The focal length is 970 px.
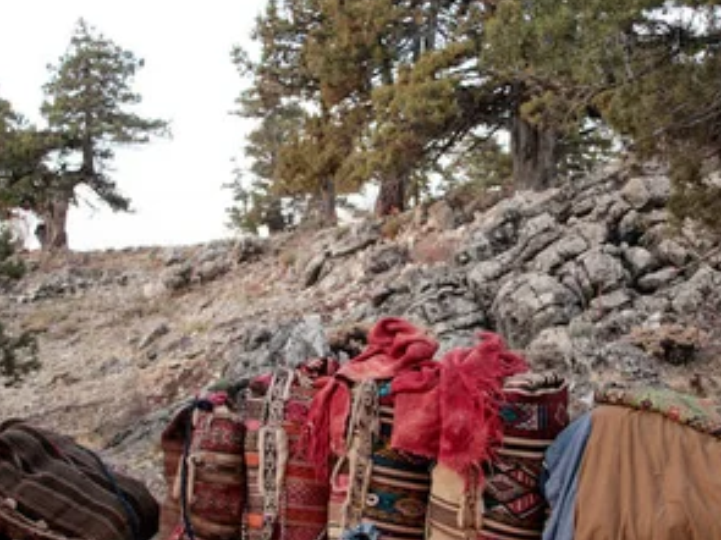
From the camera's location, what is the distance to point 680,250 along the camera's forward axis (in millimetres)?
13740

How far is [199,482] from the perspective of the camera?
15.1 feet

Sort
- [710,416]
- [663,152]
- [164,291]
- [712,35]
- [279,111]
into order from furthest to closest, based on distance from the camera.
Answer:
[279,111]
[164,291]
[663,152]
[712,35]
[710,416]

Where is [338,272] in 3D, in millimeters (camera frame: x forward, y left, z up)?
(19840, 435, -51)

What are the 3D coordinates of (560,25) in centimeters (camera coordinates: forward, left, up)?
(988, -205, 250)

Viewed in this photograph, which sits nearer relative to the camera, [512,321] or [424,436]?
[424,436]

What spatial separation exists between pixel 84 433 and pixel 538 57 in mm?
6936

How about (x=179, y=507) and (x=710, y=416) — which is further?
(x=179, y=507)

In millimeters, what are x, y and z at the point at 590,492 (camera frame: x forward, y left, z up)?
(3692, -883, -854)

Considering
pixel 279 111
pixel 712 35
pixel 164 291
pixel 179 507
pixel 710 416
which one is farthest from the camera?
pixel 279 111

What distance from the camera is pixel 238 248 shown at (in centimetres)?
2422

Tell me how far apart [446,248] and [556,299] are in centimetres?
575

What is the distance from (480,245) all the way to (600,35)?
269 inches

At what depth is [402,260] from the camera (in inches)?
746

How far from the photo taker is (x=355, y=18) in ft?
74.4

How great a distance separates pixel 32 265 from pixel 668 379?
876 inches

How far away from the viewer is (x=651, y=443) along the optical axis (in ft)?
12.1

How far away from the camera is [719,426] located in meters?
3.61

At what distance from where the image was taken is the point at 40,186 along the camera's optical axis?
29.7 metres

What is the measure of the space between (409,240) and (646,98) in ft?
31.3

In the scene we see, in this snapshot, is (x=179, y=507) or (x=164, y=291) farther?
(x=164, y=291)

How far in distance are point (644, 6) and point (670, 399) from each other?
22.5 ft

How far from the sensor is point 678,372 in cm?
996
